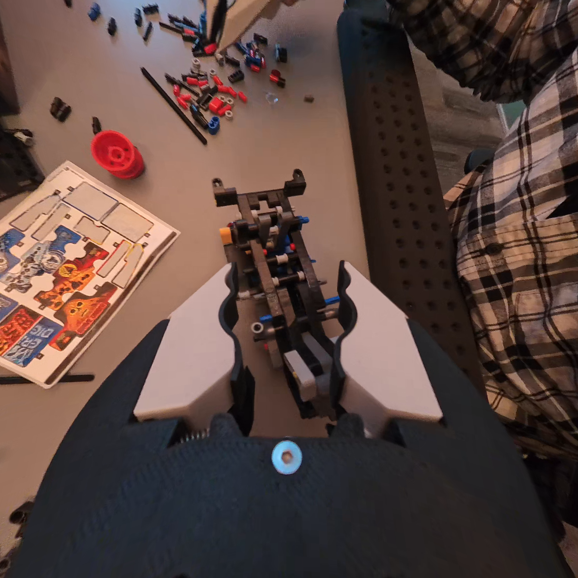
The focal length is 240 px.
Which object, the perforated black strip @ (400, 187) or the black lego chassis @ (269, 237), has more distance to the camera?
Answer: the perforated black strip
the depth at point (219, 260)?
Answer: about 8.5 inches
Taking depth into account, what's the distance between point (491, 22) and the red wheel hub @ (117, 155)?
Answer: about 17.1 inches
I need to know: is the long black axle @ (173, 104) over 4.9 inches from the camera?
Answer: yep
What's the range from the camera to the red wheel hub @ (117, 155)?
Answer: about 8.0 inches
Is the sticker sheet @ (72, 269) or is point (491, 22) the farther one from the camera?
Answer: point (491, 22)
